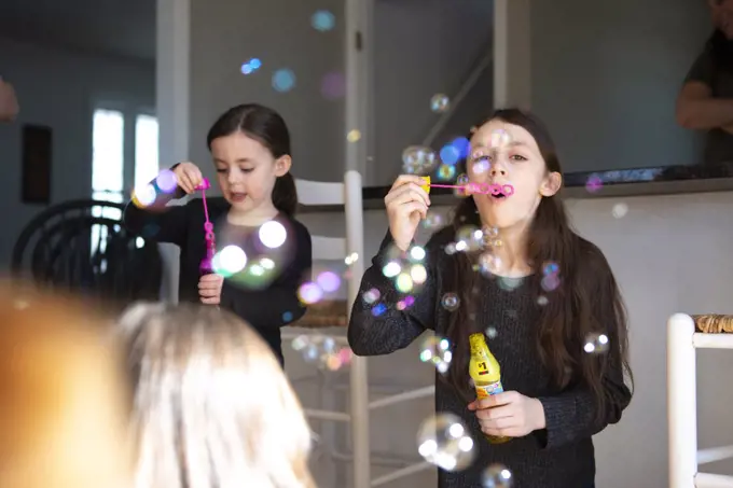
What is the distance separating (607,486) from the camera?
1528 mm

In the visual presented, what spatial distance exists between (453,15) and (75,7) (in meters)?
2.31

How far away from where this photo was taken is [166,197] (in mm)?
1322

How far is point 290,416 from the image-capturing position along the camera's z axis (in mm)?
532

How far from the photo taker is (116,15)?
4.50 meters

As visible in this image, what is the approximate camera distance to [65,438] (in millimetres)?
478

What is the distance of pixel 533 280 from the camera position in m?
1.02

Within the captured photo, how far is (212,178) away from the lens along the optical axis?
197cm

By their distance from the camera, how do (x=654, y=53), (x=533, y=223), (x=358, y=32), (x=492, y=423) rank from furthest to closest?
(x=654, y=53)
(x=358, y=32)
(x=533, y=223)
(x=492, y=423)

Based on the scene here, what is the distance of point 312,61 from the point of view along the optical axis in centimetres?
247

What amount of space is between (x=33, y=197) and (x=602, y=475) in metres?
4.43

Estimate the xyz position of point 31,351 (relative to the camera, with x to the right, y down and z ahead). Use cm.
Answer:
(-23, 7, 52)

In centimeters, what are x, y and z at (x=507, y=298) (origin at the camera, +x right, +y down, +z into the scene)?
(18, 7, 102)

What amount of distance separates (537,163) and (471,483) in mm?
420

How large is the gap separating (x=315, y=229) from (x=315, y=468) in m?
0.59

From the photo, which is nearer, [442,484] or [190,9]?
[442,484]

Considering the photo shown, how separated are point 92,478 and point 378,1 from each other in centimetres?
258

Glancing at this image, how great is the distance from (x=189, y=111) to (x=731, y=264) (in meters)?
1.25

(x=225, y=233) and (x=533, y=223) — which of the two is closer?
(x=533, y=223)

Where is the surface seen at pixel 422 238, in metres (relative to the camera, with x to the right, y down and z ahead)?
(0.12, -0.01, 1.73)

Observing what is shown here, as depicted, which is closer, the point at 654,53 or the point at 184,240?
the point at 184,240

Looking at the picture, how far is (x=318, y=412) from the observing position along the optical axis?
150 centimetres

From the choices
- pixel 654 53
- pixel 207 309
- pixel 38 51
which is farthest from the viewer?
pixel 38 51
